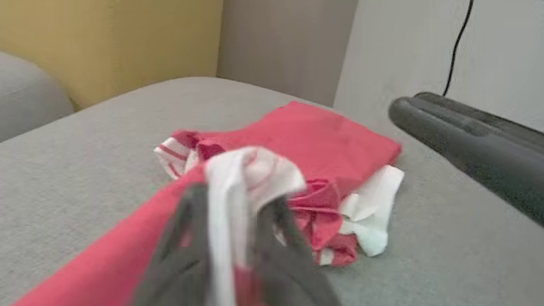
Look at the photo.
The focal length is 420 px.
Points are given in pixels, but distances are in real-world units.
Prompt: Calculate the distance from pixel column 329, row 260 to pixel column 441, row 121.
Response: About 12.7 cm, straight-line.

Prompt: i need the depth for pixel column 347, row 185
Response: Approximately 32.5 cm.

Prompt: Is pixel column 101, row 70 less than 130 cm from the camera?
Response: Yes

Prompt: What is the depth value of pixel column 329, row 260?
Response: 27.6 cm, roughly.

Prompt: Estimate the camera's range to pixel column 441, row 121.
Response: Roughly 18.6 cm from the viewpoint.

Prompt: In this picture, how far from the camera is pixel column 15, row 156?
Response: About 35.1 cm from the camera.

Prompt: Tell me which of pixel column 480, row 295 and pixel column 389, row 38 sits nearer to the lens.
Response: Pixel column 480, row 295 is in front.

